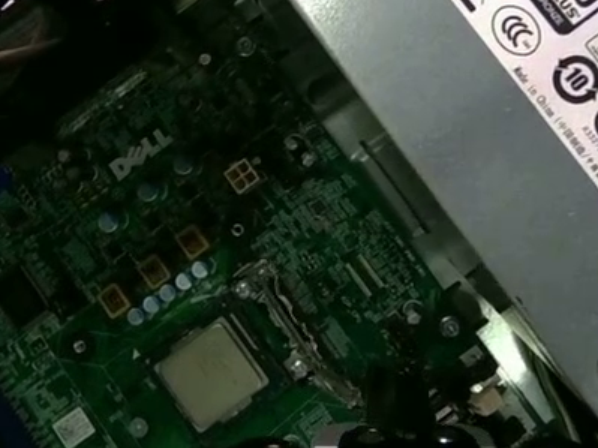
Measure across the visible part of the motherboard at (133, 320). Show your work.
Actual size ≈ 16.1 cm
Edges: (9, 404), (357, 170)
Apparent size = sqrt((357 - 9)^2 + (404 - 170)^2) = 419 px
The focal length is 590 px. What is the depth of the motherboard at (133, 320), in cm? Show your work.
Distance from the camera = focal length * actual size / apparent size = 590 * 16.1 / 419 = 22.7 cm
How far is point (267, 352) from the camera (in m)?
0.221
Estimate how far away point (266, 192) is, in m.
0.228
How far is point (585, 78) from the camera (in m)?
0.085
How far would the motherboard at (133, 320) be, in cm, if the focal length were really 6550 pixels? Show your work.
Distance from the camera = focal length * actual size / apparent size = 6550 * 16.1 / 419 = 251.7 cm
